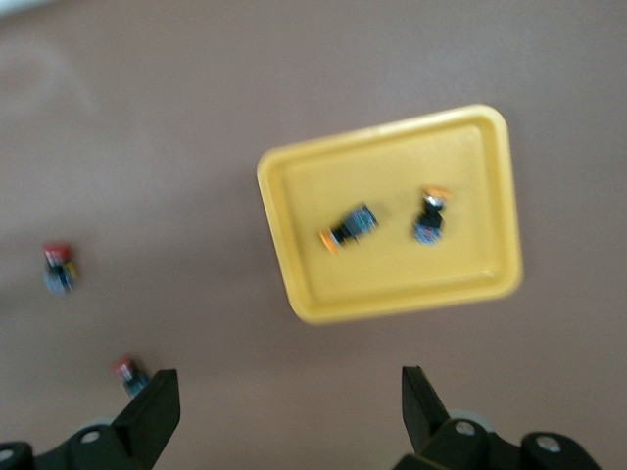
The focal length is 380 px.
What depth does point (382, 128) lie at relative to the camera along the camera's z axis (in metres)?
0.498

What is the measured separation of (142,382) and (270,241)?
0.367m

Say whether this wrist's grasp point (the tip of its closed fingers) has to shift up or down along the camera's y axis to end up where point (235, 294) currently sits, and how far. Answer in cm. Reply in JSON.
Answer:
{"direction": "down", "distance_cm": 3.6}

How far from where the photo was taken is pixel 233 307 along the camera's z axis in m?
0.634

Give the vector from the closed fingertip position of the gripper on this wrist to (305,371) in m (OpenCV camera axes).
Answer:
(-0.007, 0.171, 0.483)

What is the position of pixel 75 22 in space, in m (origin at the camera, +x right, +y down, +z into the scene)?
(-0.346, -0.310, 0.542)

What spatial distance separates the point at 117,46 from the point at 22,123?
213 mm

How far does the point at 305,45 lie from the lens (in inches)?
19.84

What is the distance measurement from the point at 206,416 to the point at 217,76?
0.596 m

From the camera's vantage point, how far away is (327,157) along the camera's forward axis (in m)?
0.541

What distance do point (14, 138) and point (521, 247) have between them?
80.3 cm

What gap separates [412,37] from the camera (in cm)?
48.1

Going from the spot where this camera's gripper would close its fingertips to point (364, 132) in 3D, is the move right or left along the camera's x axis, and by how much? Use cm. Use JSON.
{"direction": "right", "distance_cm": 7.6}

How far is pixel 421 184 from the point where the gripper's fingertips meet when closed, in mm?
423

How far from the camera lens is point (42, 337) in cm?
71.9

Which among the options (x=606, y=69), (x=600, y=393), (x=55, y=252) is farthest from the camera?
(x=55, y=252)

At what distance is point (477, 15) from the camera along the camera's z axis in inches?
18.24

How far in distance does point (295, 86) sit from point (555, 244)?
1.389 ft

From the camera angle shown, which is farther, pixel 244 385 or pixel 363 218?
pixel 244 385

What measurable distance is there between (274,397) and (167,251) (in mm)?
317

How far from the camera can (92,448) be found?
0.098 m

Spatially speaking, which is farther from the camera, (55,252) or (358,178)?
(55,252)

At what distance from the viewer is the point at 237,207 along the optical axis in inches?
22.97

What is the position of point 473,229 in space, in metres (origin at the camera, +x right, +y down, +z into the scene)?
(0.225, -0.010, 0.538)

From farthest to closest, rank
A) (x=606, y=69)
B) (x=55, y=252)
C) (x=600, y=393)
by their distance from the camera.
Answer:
(x=55, y=252), (x=600, y=393), (x=606, y=69)

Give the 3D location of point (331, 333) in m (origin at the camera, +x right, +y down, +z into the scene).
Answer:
(0.026, 0.158, 0.620)
